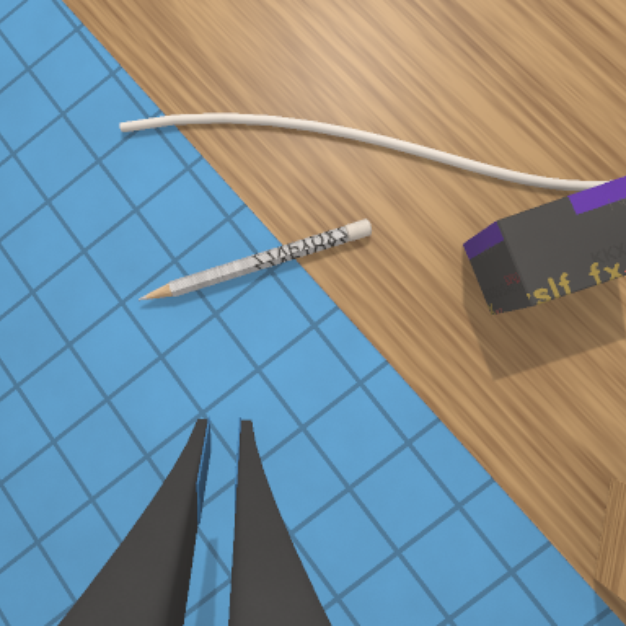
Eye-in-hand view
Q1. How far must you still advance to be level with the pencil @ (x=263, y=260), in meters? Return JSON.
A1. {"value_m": 0.103}

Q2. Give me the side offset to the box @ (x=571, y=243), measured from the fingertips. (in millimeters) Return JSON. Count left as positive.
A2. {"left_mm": -159}

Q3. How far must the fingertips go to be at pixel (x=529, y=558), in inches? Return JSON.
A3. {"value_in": 7.5}

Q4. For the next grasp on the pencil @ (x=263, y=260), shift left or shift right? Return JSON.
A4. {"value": "right"}

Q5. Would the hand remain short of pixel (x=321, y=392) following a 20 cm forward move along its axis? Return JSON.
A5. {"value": false}

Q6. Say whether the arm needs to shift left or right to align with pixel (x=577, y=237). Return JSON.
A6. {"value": "right"}

